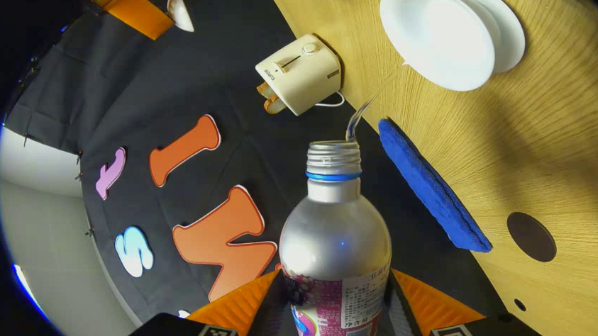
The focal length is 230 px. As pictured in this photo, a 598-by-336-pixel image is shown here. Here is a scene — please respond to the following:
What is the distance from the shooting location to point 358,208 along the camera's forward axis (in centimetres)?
10.3

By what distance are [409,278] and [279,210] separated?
1.508 ft

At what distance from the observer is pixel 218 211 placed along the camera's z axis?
58.5cm

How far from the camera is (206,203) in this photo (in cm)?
60.7

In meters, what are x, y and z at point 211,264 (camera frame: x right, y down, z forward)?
(-0.250, 0.289, 0.535)

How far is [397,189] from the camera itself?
19.92 inches

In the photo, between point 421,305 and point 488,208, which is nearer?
point 421,305

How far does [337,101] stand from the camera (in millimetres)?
630

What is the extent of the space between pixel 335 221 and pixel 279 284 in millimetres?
63

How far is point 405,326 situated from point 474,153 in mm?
243

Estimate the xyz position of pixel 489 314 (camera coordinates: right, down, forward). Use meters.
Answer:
(0.478, 0.433, 0.305)

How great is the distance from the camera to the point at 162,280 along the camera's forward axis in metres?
0.567

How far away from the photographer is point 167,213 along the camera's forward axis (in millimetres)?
630

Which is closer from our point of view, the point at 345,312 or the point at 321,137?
the point at 345,312

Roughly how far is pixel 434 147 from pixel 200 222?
1.984 ft

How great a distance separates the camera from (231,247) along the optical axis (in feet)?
1.763

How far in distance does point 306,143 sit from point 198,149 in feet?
1.051

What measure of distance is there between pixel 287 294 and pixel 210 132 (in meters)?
0.599

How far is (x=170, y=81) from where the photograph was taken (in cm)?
58.2

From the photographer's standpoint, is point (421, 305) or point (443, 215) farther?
point (443, 215)

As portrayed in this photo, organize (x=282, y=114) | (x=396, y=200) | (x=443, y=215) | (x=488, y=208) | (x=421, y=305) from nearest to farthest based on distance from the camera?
(x=421, y=305), (x=488, y=208), (x=443, y=215), (x=396, y=200), (x=282, y=114)

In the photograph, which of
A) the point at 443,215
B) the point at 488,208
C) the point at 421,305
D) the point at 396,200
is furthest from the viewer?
the point at 396,200

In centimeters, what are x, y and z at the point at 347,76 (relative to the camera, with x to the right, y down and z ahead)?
(10.1, -23.6, 46.4)
